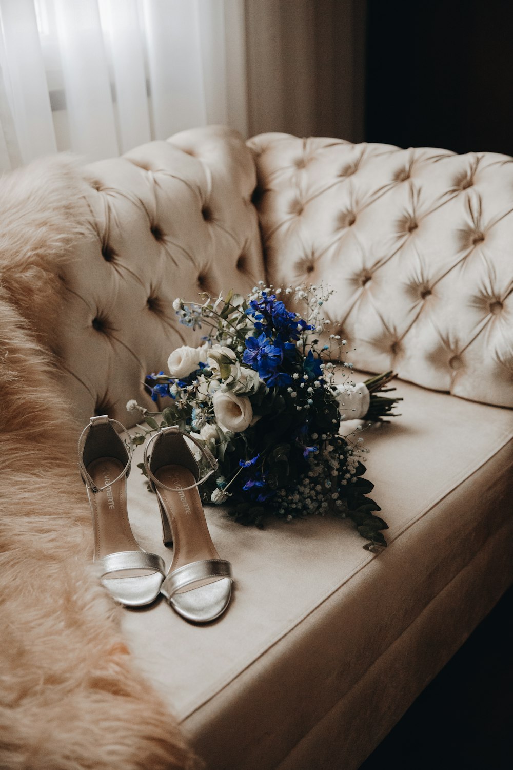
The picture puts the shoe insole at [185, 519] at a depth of 107.5 cm.
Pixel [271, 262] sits 153.9 cm from the camera.
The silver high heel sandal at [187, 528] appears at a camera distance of 106.9 cm.
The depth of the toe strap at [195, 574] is 100.3 cm.
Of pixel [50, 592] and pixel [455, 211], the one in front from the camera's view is pixel [50, 592].
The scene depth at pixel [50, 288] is 119.8 cm.
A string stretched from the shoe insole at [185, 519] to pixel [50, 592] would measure 17.8 cm.
